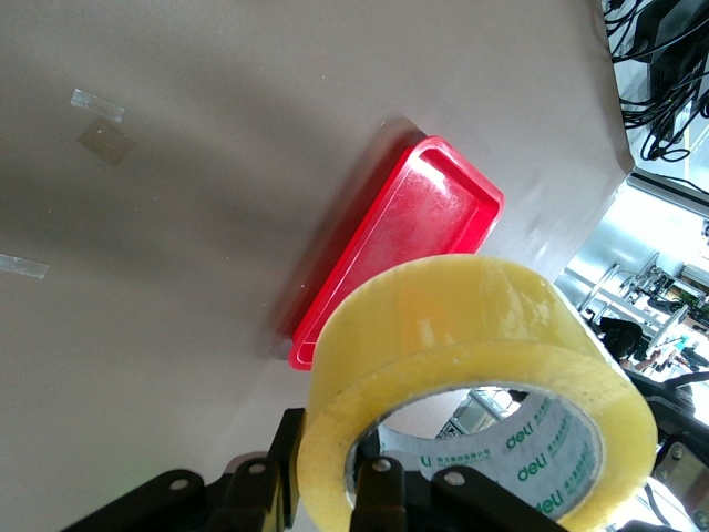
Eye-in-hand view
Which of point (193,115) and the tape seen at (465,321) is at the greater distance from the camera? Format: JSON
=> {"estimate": "point (193,115)"}
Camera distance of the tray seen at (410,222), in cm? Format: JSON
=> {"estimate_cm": 58.1}
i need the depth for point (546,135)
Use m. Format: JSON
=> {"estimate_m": 0.696}
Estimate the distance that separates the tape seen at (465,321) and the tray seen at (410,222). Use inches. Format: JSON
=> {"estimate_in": 18.9}
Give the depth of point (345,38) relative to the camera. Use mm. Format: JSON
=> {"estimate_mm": 380}
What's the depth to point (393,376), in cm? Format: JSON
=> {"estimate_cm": 10.9}
